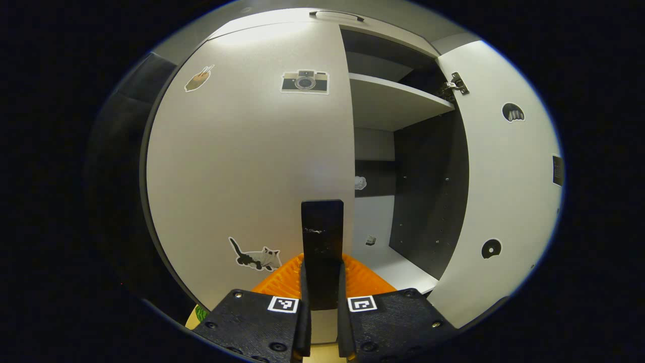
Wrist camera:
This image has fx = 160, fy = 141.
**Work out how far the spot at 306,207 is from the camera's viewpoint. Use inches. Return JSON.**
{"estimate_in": 4.2}

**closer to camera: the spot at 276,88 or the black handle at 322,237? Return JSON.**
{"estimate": "black handle at 322,237"}

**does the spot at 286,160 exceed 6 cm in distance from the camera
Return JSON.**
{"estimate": true}

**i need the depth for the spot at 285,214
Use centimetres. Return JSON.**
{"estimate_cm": 14.1}

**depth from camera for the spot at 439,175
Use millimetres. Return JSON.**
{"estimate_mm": 285}

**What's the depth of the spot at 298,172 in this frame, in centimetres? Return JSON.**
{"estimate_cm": 14.0}

